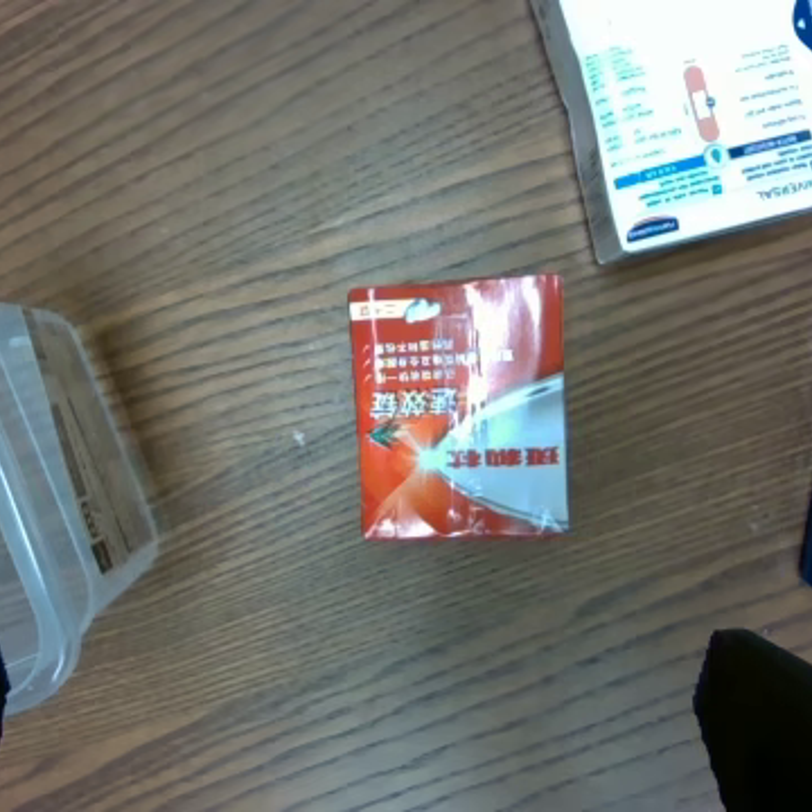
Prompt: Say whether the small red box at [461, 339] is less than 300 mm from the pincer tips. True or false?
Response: True.

